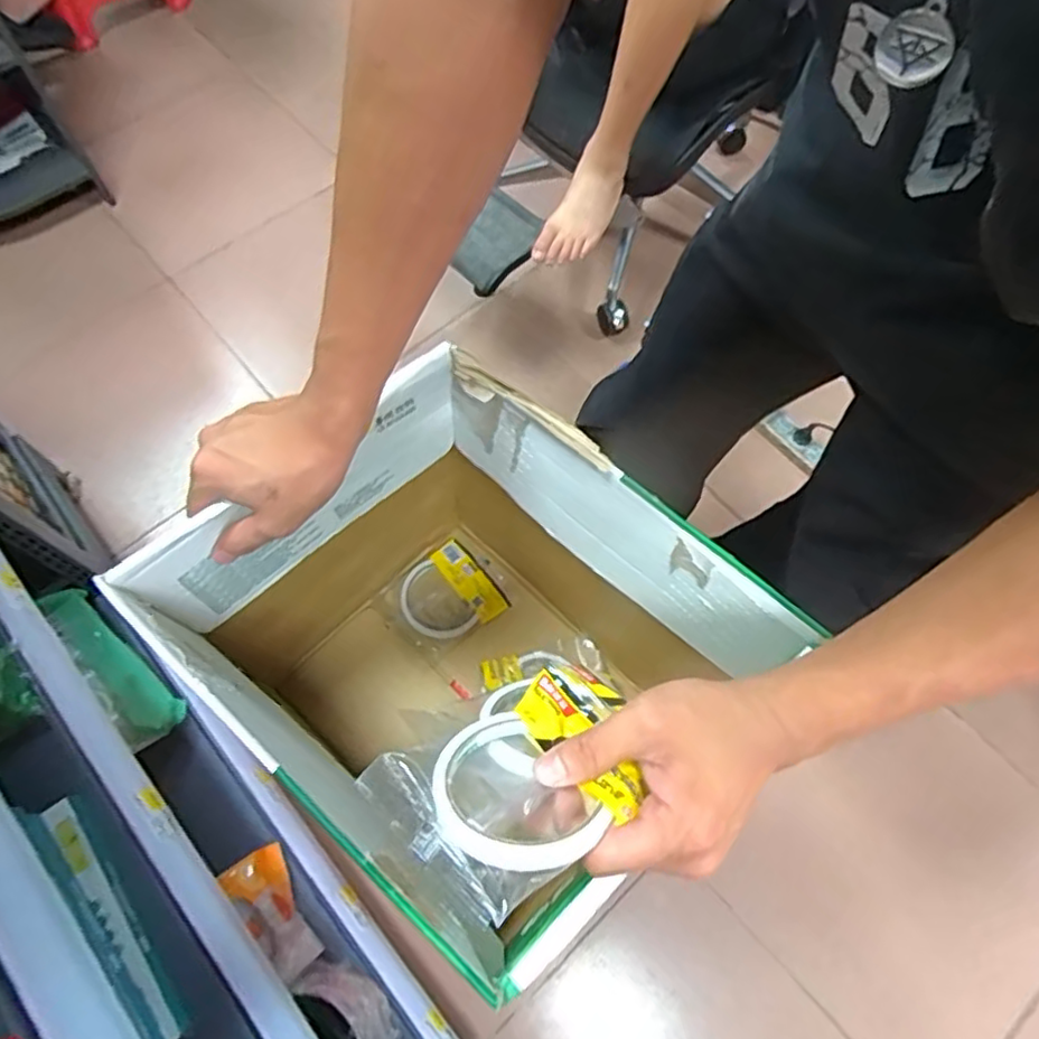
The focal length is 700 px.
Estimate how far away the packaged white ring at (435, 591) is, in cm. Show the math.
Opposite edges: (392, 625), (489, 559)
Actual size ≈ 13.2 cm
Size in the image = √((489 − 392)² + (625 − 559)²) = 117 px
Distance from the camera = focal length × actual size / size in the image = 700 × 13.2 / 117 = 79.0 cm
